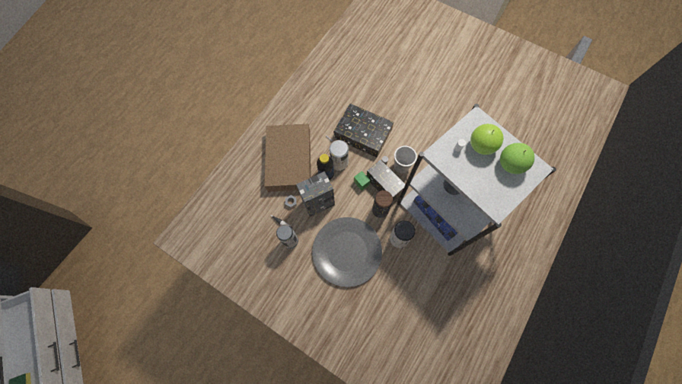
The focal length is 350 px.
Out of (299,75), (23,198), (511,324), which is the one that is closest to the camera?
(511,324)

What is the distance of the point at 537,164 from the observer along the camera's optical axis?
844 mm

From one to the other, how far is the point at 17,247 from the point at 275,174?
5.152 feet

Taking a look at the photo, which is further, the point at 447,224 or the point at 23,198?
the point at 23,198

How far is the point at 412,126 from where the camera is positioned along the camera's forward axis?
133.8 centimetres

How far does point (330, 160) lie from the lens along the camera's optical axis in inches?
46.39

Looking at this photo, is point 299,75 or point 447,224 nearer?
point 447,224

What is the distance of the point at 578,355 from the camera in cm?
78.8

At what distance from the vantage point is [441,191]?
1026mm

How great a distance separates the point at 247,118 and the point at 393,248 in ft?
5.347

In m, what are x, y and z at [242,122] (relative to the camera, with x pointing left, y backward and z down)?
(0.680, -2.387, -0.481)

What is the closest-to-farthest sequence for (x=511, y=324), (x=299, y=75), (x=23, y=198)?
(x=511, y=324) < (x=299, y=75) < (x=23, y=198)

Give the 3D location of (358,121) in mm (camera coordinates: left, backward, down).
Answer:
(-66, -1285, -262)

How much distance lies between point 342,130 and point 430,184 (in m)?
0.410

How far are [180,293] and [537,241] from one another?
1853mm

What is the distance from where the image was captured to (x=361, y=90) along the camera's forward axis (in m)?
1.398

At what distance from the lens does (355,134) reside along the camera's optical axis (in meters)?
1.266

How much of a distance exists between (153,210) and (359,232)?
159.0 centimetres

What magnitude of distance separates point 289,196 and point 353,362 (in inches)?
22.62

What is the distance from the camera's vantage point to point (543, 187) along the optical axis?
1.246 metres

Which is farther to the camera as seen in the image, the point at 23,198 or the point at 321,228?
the point at 23,198

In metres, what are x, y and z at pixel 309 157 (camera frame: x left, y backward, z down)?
(0.114, -1.243, -0.124)

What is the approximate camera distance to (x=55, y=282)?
203.6 centimetres
